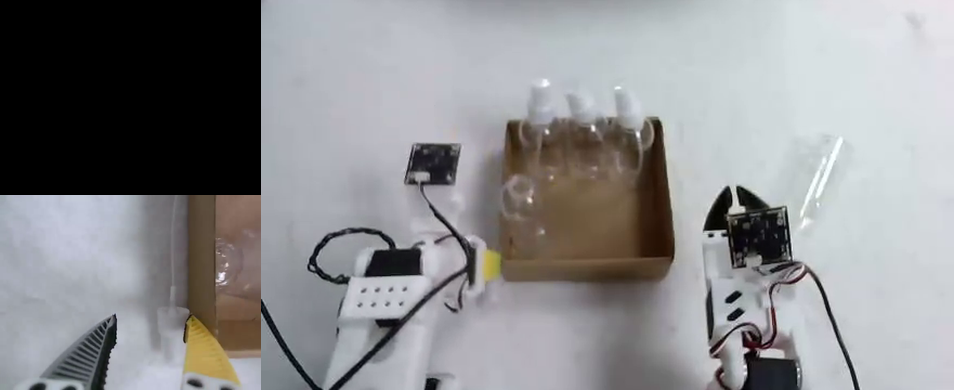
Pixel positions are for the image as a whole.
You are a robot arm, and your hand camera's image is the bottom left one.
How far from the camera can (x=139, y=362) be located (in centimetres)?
15.5

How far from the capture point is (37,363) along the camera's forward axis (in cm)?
15.3

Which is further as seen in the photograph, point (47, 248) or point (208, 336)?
point (47, 248)

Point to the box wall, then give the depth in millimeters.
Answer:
(201, 255), 114 millimeters

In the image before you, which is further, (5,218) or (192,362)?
(5,218)

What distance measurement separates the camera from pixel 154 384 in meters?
0.157

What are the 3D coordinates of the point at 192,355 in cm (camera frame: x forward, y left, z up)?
(9.2, -3.1, -3.1)

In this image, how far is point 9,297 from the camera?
146 mm

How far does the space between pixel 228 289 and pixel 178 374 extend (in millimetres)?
81

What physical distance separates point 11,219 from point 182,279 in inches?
5.51

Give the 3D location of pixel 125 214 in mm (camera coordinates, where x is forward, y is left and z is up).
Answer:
(142, 3, 61)

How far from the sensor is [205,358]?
0.090 meters

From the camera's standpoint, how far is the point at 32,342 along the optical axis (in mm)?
150

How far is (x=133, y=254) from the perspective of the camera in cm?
14.5

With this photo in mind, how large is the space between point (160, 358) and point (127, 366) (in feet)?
0.094

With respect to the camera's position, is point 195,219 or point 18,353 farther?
point 18,353

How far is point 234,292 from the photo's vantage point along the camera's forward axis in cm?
14.9

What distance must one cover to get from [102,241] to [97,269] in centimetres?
2.2
